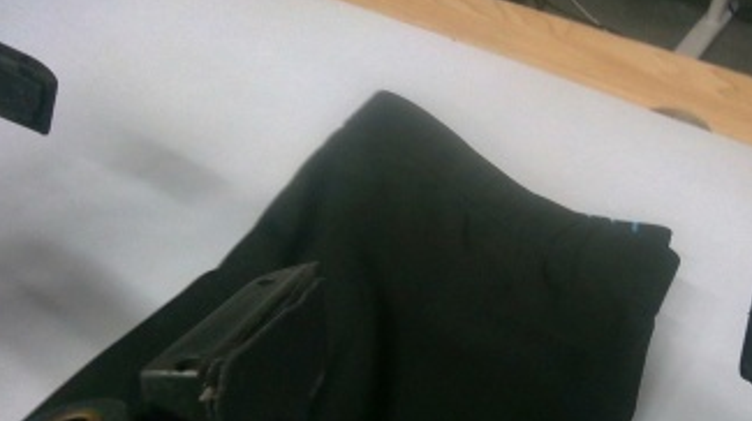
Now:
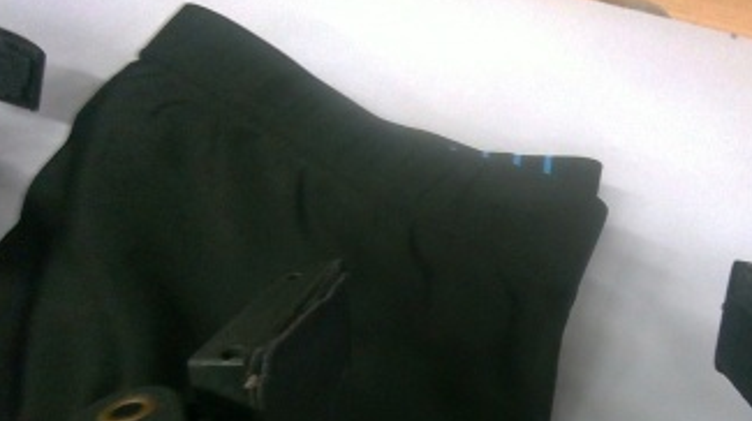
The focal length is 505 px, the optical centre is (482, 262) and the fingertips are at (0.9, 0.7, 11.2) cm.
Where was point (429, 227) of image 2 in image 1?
[555, 261]
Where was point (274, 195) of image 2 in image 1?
[450, 229]
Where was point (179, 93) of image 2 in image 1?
[379, 152]
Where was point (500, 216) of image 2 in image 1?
[606, 260]
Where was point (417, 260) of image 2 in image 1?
[547, 283]
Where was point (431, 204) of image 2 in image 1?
[556, 246]
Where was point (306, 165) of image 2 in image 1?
[471, 211]
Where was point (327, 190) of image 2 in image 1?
[485, 229]
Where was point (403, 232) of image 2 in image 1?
[538, 263]
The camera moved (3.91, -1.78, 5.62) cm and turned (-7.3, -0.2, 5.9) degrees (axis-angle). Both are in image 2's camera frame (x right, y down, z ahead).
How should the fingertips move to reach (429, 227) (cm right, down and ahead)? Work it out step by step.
Same point in image 1: (555, 261)
Lens distortion: small
Corrected for the turn = (555, 261) rotated by (7.3, 0.2, -5.9) degrees = (554, 189)
Parallax in x = 554 − 429 = 125 px
Pixels from centre = 554 − 482 = 72 px
Depth = (focal length × move right − pixels from centre × move ahead) ÷ parallax = (505 × 3.91 − 72 × 5.62) ÷ 125 = (1974.55 − 404.64) ÷ 125 = 1569.91 ÷ 125 = 12.6 cm
Right of the camera = (x − centre x) × depth ÷ focal length = (429 − 482) × 12.6 ÷ 505 = -1.3 cm
Down from the camera = (y − centre y) × depth ÷ focal length = (227 − 262) × 12.6 ÷ 505 = -0.9 cm
From the fingertips = (right, down, depth) − fingertips = (-1.3, -0.9, 12.6) − (0.9, 0.7, 11.2) = (-2.2, -1.6, 1.4) cm
Between the fingers? no
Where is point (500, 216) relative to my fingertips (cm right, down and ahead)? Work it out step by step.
Same point in image 1: (606, 260)
Lens distortion: small
Corrected for the turn = (606, 260) rotated by (7.3, 0.2, -5.9) degrees = (605, 182)
Parallax in x = 605 − 500 = 105 px
Pixels from centre = 605 − 482 = 123 px
Depth = (focal length × move right − pixels from centre × move ahead) ÷ parallax = (505 × 3.91 − 123 × 5.62) ÷ 105 = (1974.55 − 691.26) ÷ 105 = 1283.29 ÷ 105 = 12.2 cm
Right of the camera = (x − centre x) × depth ÷ focal length = (500 − 482) × 12.2 ÷ 505 = 0.4 cm
Down from the camera = (y − centre y) × depth ÷ focal length = (216 − 262) × 12.2 ÷ 505 = -1.1 cm
From the fingertips = (right, down, depth) − fingertips = (0.4, -1.1, 12.2) − (0.9, 0.7, 11.2) = (-0.5, -1.8, 1.0) cm
Between the fingers? maybe
